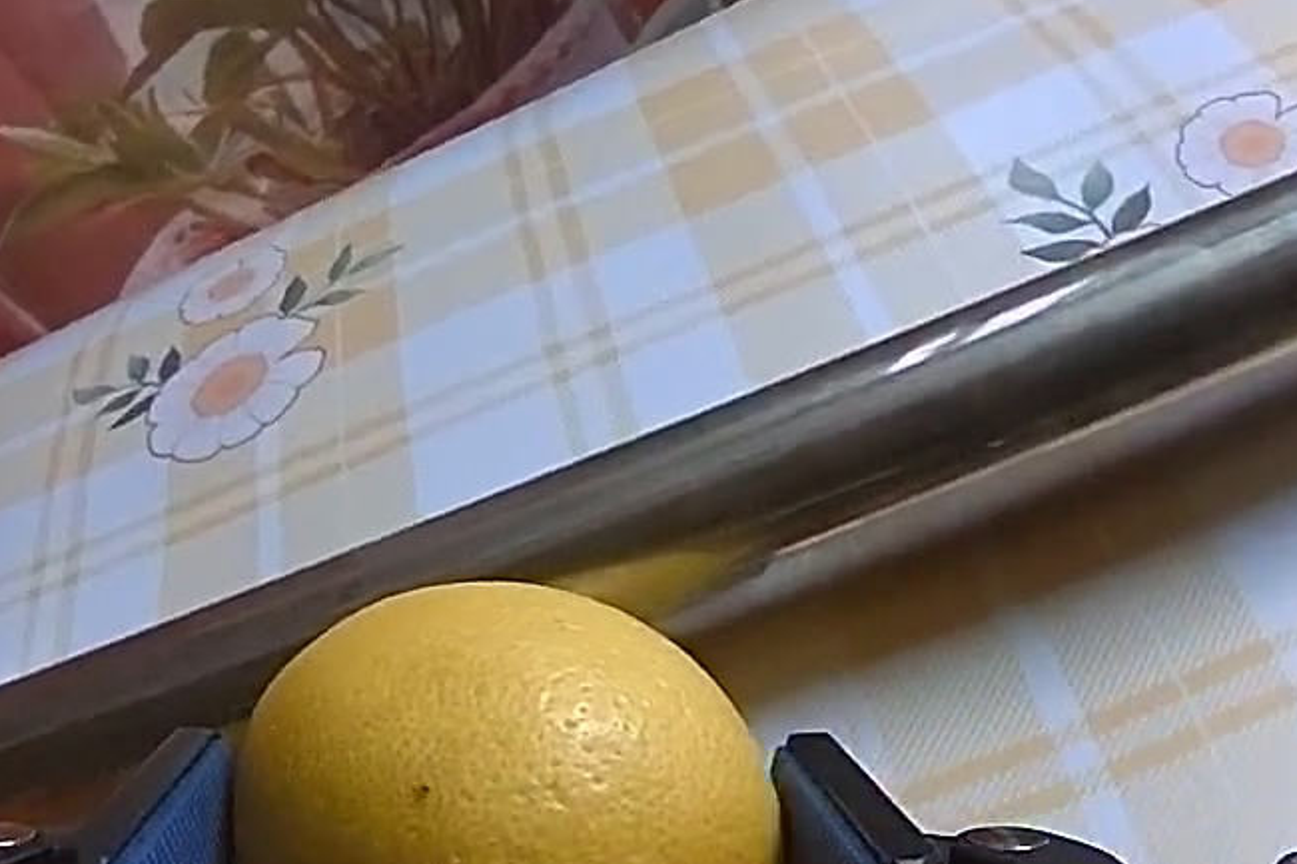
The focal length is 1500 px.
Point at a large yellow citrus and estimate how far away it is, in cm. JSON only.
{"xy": [511, 833], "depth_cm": 11.9}
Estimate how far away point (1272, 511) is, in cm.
17.3
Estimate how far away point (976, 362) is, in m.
0.177
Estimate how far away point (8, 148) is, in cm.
67.5
